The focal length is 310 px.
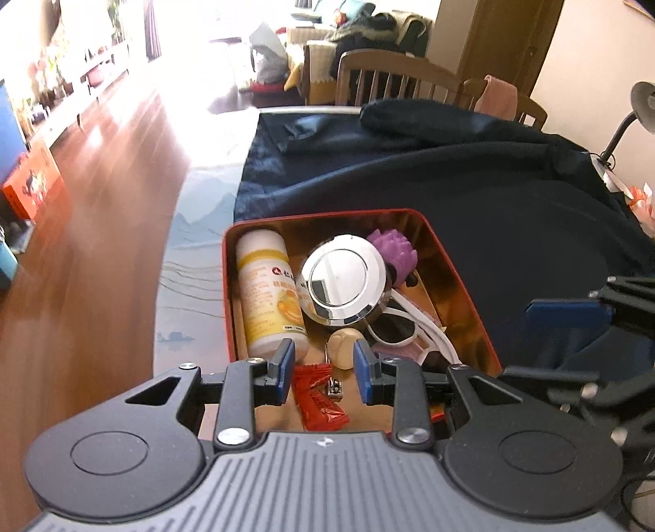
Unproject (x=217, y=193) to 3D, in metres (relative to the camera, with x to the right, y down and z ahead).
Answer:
(-0.133, -0.098, 0.357)

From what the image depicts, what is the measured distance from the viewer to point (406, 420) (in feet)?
0.21

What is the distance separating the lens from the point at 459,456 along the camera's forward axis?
4.8cm

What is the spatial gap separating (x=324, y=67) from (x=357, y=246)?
1820 mm

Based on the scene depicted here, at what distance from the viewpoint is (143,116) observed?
2007 mm

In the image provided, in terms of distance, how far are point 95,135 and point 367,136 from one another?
2.56 meters

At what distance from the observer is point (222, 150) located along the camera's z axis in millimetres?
413

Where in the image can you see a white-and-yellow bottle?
(269, 295)

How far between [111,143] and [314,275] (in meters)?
2.41

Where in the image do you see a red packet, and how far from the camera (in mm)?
[317,399], 203 mm

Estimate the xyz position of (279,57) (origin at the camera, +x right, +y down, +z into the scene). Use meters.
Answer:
(-0.341, -1.640, 1.901)

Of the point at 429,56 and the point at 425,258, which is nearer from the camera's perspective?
the point at 425,258

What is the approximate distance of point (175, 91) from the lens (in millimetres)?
2342

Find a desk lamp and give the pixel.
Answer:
[638, 102]

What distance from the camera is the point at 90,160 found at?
161.2cm

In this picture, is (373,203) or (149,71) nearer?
(373,203)

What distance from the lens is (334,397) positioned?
0.722 ft

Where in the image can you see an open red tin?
(447, 294)

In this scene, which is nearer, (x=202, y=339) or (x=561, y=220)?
(x=202, y=339)

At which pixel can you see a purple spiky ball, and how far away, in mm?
(395, 254), 259 mm

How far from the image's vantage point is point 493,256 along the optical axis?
13.57 inches

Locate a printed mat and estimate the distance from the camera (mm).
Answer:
(192, 262), 292 mm

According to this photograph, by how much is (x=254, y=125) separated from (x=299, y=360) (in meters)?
0.40
